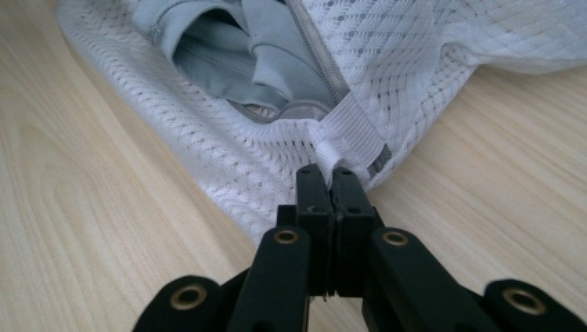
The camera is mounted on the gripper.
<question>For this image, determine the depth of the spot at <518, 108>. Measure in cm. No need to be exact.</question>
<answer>16 cm</answer>
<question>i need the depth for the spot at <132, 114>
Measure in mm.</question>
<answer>180 mm</answer>
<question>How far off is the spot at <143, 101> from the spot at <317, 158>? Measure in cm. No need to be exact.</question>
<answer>11 cm</answer>
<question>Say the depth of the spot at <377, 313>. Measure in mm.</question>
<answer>65 mm</answer>
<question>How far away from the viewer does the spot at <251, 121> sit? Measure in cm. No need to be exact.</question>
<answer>16 cm</answer>
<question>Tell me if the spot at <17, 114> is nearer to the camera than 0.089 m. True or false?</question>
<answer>false</answer>
